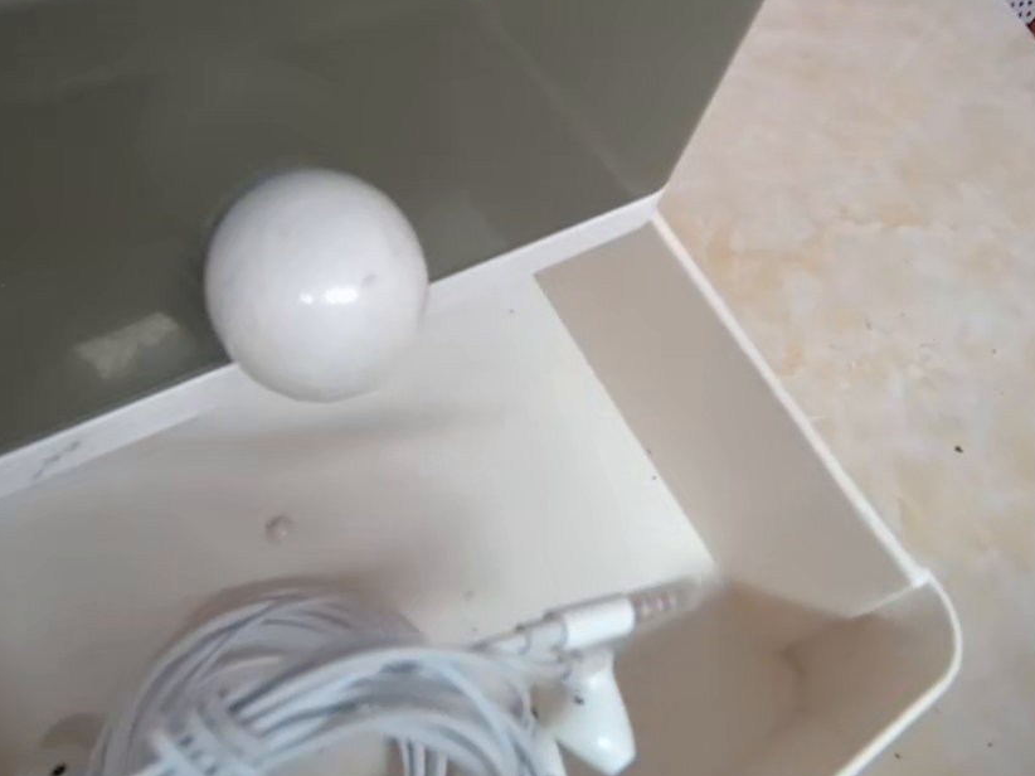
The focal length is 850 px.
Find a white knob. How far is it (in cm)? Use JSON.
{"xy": [311, 256], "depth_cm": 10.2}
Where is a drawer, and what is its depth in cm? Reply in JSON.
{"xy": [588, 450], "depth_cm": 22.7}
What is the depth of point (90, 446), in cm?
13.4
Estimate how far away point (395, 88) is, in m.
0.109
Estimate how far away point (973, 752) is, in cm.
30.1
